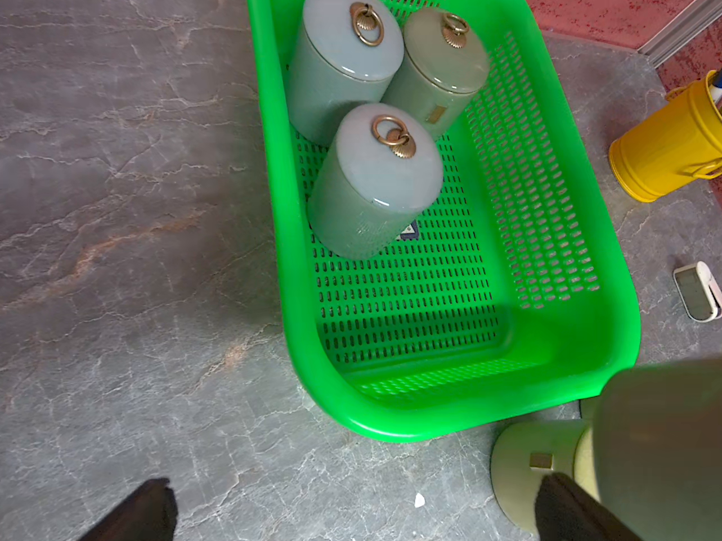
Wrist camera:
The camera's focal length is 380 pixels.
Counting only the direction the gripper points, the tea canister at x=350, y=46 is ahead of the jaw tips by 9.6 in.
Lining the jaws up with the tea canister at x=350, y=46 requires a translation of 0.1 in to the left and 4.1 in up.
The separation between the fingertips and the green basket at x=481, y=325 measures 10.9 in.
